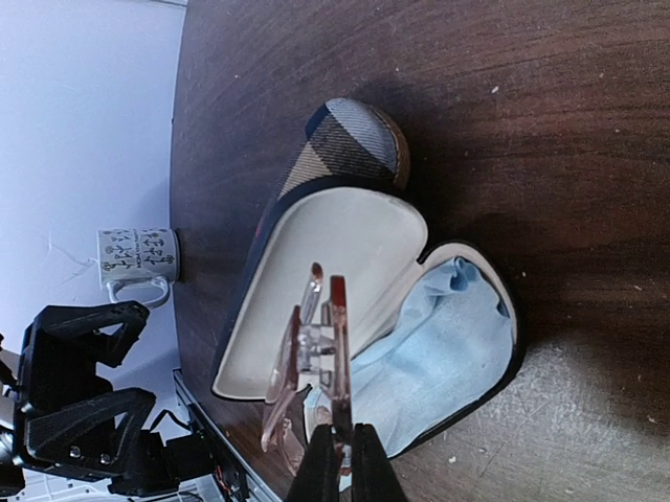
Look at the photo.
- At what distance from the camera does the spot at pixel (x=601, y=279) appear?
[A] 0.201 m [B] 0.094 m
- B
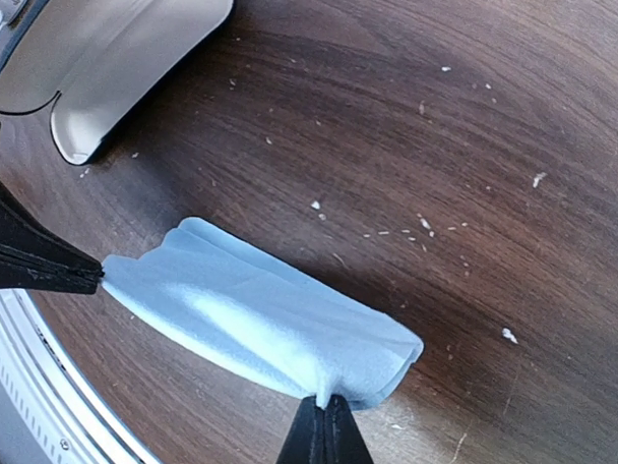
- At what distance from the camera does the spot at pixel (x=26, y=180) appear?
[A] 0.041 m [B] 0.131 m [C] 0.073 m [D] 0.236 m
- D
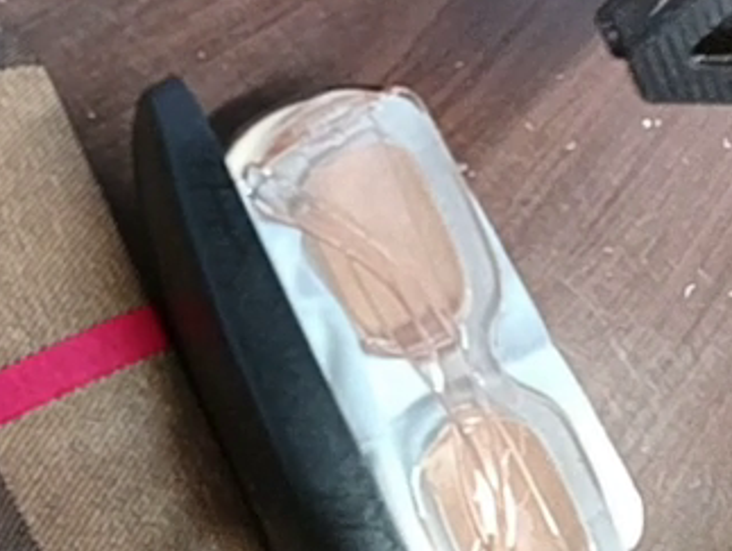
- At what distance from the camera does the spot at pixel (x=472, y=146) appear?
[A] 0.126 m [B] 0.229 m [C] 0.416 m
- B
